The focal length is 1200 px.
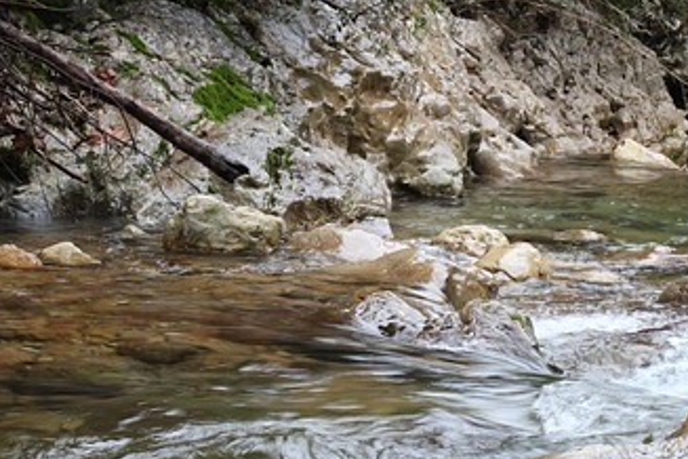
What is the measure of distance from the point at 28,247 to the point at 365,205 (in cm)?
320

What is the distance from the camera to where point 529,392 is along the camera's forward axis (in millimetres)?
4942

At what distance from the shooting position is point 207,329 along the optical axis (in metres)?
5.62

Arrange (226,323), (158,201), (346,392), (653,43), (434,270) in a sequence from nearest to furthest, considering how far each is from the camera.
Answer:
(346,392), (226,323), (434,270), (158,201), (653,43)

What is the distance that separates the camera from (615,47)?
18.5m

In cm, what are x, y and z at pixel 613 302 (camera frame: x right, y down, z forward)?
(157, 42, 696)

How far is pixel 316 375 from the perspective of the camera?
490 cm

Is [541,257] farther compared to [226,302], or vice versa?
[541,257]

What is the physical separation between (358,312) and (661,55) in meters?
14.2

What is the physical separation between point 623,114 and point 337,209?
31.2 feet

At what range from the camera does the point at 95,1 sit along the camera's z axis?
1002cm

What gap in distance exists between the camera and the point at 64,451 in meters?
3.71

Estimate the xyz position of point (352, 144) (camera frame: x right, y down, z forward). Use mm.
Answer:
(81, -801, 11396)

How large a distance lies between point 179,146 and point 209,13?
4014 millimetres

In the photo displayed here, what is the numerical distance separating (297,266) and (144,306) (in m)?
1.76

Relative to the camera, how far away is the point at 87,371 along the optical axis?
471 cm

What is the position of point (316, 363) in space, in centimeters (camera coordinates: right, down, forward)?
(-12, 57, 513)

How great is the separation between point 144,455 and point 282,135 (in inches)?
251

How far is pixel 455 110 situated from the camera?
1335 cm

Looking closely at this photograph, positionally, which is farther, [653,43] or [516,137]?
[653,43]

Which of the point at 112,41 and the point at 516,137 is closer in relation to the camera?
the point at 112,41

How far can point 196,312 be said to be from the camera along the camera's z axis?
5986mm

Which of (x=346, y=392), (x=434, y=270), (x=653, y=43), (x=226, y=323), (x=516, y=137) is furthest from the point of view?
(x=653, y=43)
